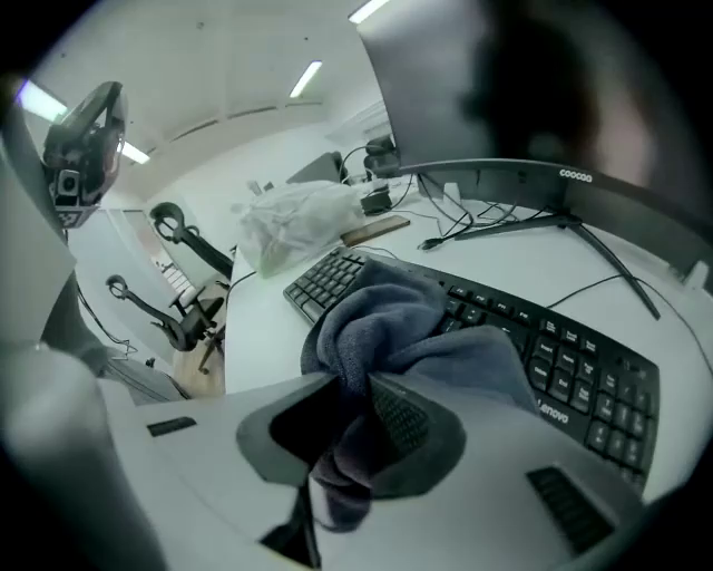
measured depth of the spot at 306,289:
232 millimeters
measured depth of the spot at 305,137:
3301 millimeters
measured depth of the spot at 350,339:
106 millimeters
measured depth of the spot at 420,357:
111 millimeters
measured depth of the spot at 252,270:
431 millimeters
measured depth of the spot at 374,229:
362 millimeters
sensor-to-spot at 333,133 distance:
3541 millimeters
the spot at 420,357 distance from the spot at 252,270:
480 millimeters
